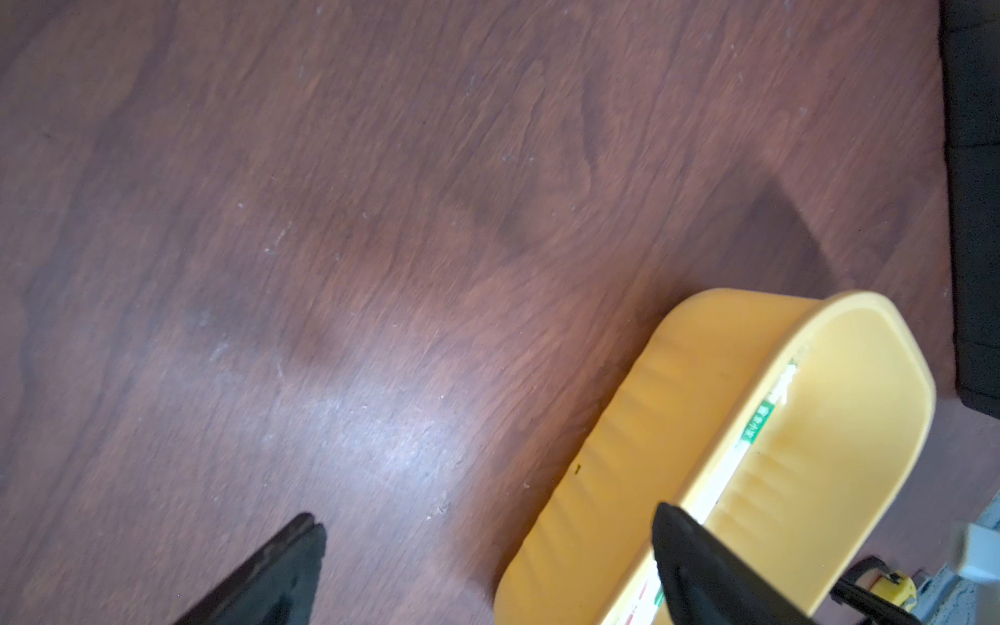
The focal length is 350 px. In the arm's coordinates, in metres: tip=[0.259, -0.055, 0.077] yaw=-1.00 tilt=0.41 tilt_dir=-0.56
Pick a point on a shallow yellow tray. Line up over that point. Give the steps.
Shallow yellow tray: at (821, 474)
Spot straight below the gripper: (442, 398)
Offset right in the image ~ 0.232 m
Offset up in the image ~ -0.081 m
Image right, in the arm's axes = (cos(yaw), sin(yaw)) = (cos(-1.00), sin(-1.00)) = (0.540, -0.841)
Image up, in the arm's axes = (-sin(yaw), cos(yaw)) = (0.841, 0.540)
Move = offset right * image right + offset up * image up = 0.232 * (0.540, -0.841) + (-0.081) * (0.841, 0.540) = (0.057, -0.239) m
New position = tip + move = (0.259, -0.055) + (0.057, -0.239) = (0.316, -0.294) m
Distance to move = sqrt(0.057**2 + (-0.239)**2) = 0.246 m
Lined up to begin with (within 0.02 m)? 0.246 >= 0.02, so no
